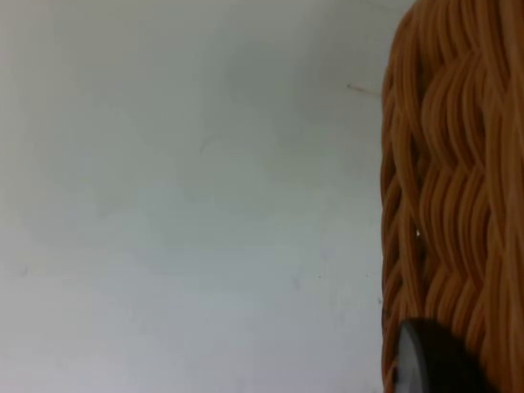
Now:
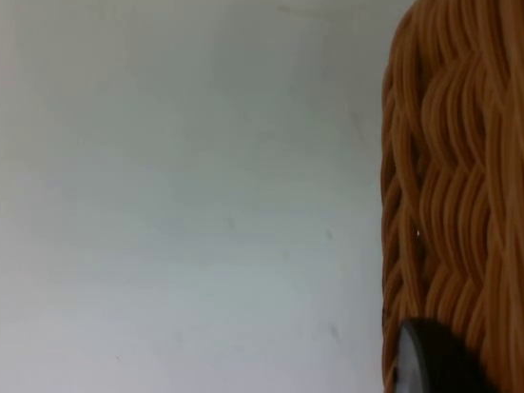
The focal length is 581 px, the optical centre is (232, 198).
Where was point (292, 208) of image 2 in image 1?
[351, 282]
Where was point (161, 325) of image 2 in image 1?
[227, 378]
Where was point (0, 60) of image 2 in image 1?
[130, 124]
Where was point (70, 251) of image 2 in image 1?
[162, 300]
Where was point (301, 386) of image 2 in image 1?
out of view
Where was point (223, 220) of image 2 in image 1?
[292, 286]
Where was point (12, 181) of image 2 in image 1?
[124, 231]
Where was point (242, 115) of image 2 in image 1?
[319, 193]
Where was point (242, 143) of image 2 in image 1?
[317, 218]
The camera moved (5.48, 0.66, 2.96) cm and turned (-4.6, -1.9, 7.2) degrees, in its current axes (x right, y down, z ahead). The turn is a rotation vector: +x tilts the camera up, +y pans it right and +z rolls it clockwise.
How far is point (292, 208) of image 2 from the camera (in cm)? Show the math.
Same point in image 1: (351, 282)
Lens distortion: small
Corrected for the turn = (351, 282) rotated by (4.6, 1.9, -7.2) degrees = (377, 219)
Parallax in x = 377 - 292 = 85 px
Pixels from centre = 377 - 232 = 145 px
Depth = (focal length * move right - pixels from centre * move ahead) / parallax = (581 * 5.48 - 145 * 2.96) / 85 = (3183.88 - 429.2) / 85 = 2754.68 / 85 = 32.4 cm
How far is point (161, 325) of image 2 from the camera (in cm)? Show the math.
Same point in image 1: (227, 378)
Lens distortion: small
Corrected for the turn = (227, 378) rotated by (4.6, 1.9, -7.2) degrees = (265, 326)
Parallax in x = 265 - 161 = 104 px
Pixels from centre = 265 - 232 = 33 px
Depth = (focal length * move right - pixels from centre * move ahead) / parallax = (581 * 5.48 - 33 * 2.96) / 104 = (3183.88 - 97.68) / 104 = 3086.2 / 104 = 29.7 cm
